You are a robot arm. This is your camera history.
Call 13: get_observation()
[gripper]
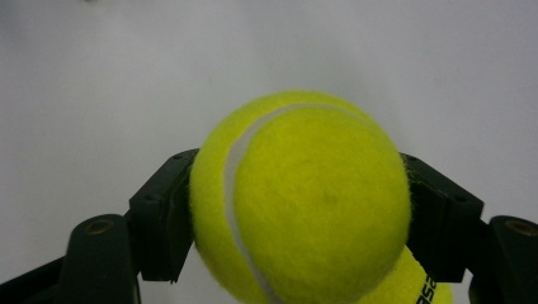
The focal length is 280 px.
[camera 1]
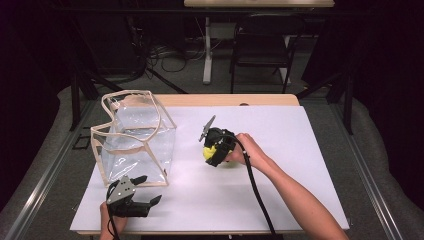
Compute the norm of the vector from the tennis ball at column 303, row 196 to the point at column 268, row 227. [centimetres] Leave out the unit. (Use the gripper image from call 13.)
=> 1.1
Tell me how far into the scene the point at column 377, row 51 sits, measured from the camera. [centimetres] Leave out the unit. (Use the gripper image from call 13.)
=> 19.7
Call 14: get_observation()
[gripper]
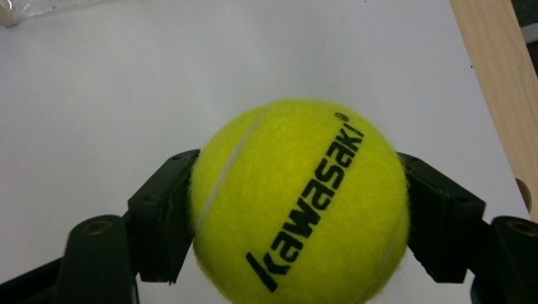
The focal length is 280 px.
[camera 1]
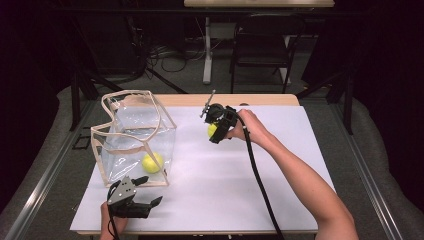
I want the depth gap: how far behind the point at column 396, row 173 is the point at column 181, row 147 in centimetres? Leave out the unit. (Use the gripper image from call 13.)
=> 10.0
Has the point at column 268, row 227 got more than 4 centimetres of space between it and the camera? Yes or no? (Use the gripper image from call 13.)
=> yes
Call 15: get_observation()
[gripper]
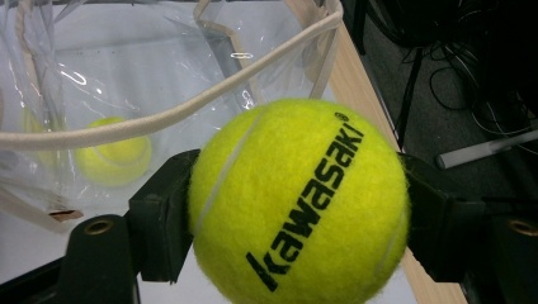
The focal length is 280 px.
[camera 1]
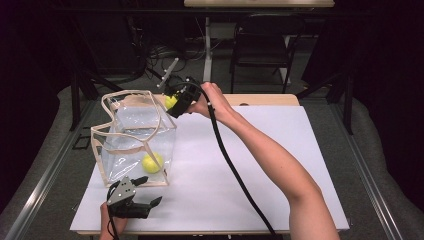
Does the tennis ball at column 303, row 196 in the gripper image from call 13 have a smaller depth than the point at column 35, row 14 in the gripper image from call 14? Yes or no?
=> yes
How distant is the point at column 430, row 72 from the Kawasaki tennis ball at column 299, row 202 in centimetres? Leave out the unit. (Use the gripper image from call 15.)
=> 170.1
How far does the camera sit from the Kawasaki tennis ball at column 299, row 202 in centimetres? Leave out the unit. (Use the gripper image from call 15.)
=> 6.4
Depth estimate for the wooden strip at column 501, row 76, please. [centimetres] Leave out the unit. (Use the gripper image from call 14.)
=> 28.7
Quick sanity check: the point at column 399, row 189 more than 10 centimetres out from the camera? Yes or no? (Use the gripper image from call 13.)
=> no
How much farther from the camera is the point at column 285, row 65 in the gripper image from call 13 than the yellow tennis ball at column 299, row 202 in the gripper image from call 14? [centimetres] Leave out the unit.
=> 12.4
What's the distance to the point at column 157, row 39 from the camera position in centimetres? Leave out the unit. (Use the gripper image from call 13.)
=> 17.8
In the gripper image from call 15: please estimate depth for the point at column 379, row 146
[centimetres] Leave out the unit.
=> 7.3
